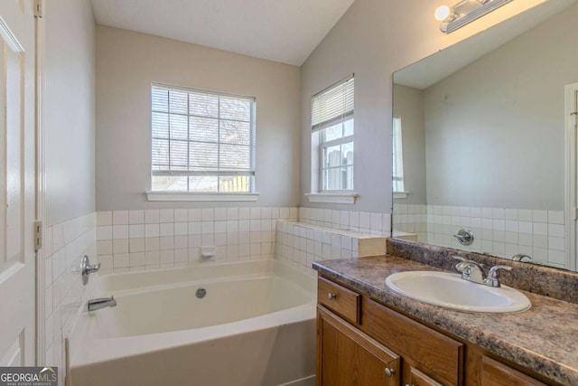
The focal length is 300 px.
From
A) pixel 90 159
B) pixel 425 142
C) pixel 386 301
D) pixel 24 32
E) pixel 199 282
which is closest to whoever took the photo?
pixel 24 32

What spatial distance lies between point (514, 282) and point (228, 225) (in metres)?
2.17

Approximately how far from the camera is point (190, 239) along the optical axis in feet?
8.71

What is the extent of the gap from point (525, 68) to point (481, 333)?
1.18 meters

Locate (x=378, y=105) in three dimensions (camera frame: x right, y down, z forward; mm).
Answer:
(639, -623, 2104)

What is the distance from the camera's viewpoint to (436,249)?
1.58 meters

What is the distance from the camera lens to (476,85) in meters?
1.51

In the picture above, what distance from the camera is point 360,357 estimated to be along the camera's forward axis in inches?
48.9

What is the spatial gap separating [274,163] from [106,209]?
59.7 inches

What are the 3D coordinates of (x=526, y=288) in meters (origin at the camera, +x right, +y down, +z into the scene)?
(0.95, 0.38, 1.18)

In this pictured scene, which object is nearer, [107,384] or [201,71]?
[107,384]

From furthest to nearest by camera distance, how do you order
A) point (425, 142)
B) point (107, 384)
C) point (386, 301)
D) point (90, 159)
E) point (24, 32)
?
point (90, 159), point (425, 142), point (107, 384), point (386, 301), point (24, 32)

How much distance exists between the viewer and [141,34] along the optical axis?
247cm

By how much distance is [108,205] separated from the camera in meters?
2.38

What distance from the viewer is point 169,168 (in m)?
2.62

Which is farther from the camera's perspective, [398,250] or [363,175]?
[363,175]

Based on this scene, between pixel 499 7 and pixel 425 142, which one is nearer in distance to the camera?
pixel 499 7

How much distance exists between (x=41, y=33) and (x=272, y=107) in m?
2.12

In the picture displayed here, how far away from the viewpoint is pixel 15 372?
31.0 inches

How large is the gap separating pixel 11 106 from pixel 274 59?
98.1 inches

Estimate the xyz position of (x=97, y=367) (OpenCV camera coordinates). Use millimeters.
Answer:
(-898, 816, 1385)

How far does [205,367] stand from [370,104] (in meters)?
1.99

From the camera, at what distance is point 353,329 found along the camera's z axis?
1300mm
